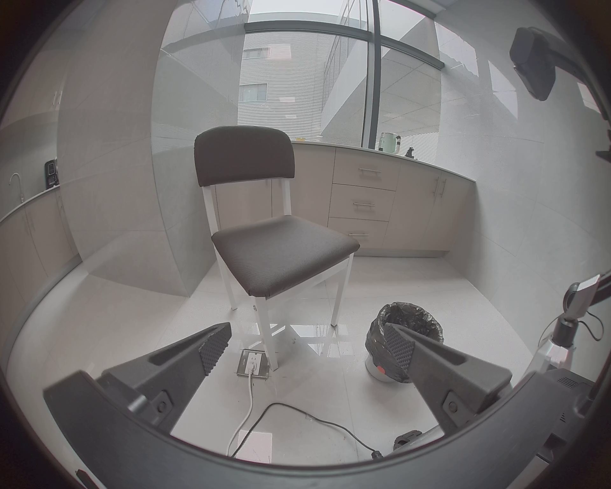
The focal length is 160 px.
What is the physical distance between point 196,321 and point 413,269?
4.872 feet

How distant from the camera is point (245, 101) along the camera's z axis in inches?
44.56

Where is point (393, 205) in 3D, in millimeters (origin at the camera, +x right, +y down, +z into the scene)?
(616, -274, 1045)

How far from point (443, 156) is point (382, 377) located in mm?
1883

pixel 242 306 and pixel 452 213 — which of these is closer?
pixel 242 306

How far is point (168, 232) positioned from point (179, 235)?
0.08 m

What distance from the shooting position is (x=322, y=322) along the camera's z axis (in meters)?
0.73

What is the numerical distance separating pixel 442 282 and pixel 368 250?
65.4cm

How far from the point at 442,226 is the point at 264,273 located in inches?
57.81

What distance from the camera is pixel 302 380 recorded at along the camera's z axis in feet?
1.61

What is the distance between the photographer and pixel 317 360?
0.57 metres

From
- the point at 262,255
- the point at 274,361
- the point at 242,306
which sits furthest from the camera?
the point at 242,306

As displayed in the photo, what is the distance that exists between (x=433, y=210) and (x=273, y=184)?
1.19 m

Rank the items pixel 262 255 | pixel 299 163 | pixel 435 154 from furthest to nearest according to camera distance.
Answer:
pixel 435 154 → pixel 299 163 → pixel 262 255

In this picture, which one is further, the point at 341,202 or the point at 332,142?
the point at 332,142

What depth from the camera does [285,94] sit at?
3.676 ft

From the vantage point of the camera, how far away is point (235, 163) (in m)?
0.51

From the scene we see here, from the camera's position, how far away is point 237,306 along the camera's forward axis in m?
0.77

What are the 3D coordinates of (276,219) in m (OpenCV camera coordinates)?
(-0.119, -0.106, 0.670)

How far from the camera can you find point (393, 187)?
98.4 centimetres

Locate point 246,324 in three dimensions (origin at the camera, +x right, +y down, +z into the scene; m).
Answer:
(-0.266, 0.363, 0.686)

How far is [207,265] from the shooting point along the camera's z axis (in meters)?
0.98

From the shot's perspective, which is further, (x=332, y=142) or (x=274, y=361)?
(x=332, y=142)
